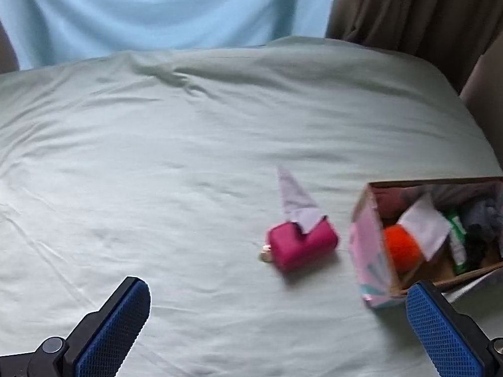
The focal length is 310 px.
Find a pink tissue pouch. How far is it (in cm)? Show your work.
Position in the image: (294, 249)
Edges: (271, 254), (330, 225)
Apparent span = sqrt((330 - 271)^2 + (254 - 225)^2) = 66 px
Actual span: about 10.0 cm
Depth = focal length * actual span / apparent span = 310 * 10.0 / 66 = 47.0 cm
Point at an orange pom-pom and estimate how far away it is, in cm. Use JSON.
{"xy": [404, 251], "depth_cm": 41.4}
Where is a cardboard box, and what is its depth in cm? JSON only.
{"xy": [382, 288], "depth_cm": 39.5}
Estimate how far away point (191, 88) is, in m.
0.65
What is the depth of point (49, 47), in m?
0.79
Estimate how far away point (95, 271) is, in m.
0.42
